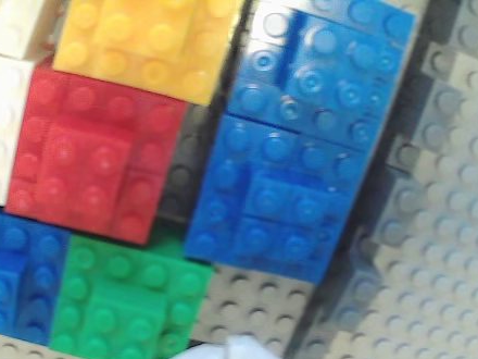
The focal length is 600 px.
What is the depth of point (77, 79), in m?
0.109
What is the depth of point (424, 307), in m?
0.155
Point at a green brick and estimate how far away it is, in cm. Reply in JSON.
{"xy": [125, 299], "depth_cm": 12.2}
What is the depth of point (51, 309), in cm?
13.3
